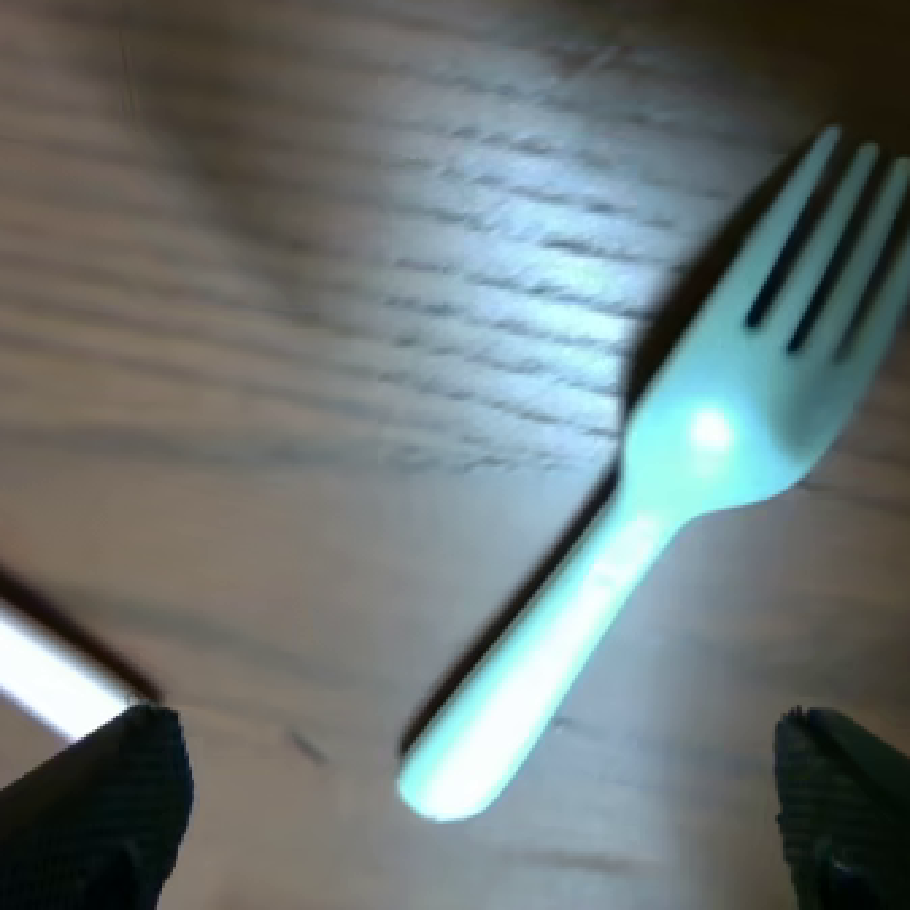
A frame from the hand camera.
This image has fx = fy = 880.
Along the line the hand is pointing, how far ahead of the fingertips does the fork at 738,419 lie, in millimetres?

29

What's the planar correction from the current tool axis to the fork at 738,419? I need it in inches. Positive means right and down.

1.4, -1.1

